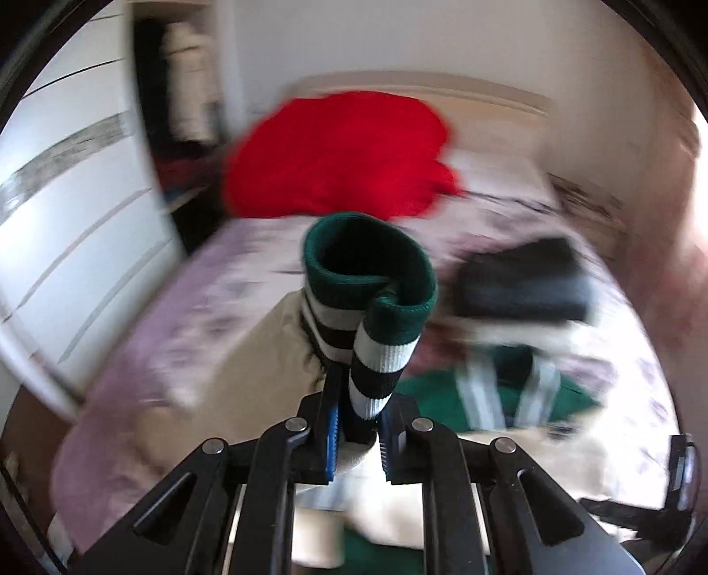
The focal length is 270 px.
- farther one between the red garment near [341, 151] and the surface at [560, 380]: The red garment near [341, 151].
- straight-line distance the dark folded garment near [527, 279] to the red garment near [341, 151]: 75.3cm.
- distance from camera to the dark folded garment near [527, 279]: 39.7cm.
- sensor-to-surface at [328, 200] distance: 84.7cm.
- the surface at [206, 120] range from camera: 113.2cm.
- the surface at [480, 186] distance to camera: 101.7cm.
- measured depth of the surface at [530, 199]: 97.1cm.
